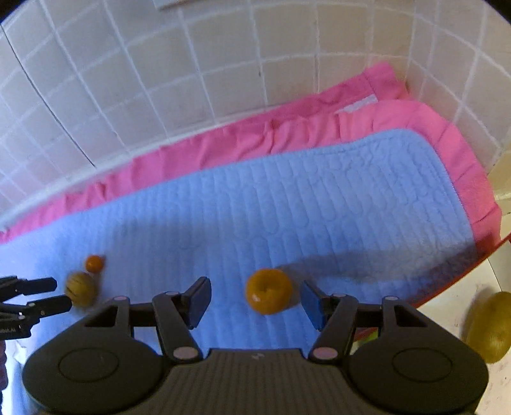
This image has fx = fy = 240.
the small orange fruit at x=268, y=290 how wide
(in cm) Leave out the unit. 3.8
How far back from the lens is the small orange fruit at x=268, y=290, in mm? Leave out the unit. 187
